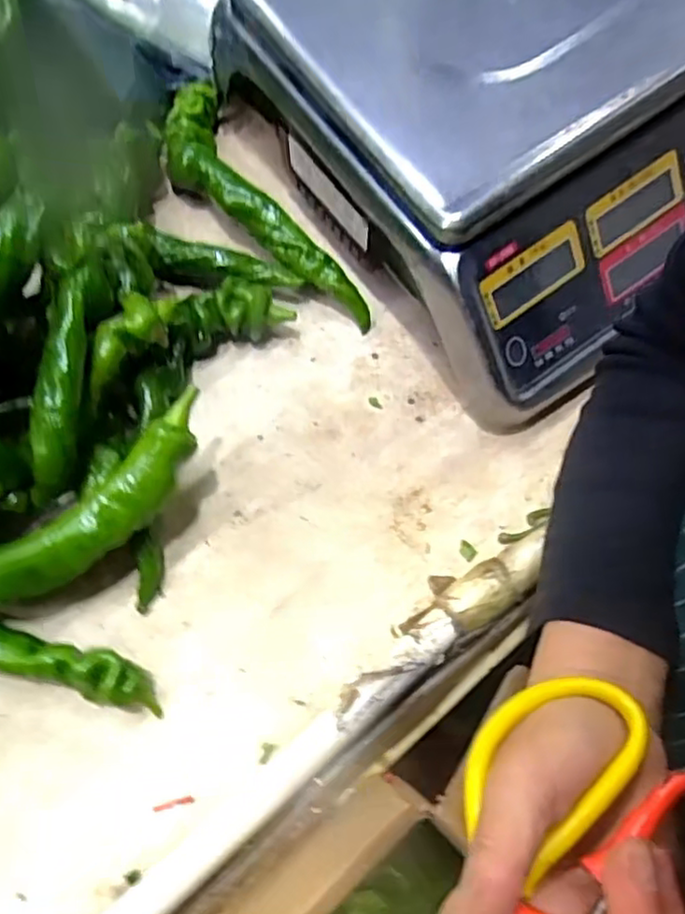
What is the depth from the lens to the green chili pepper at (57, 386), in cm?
38.2
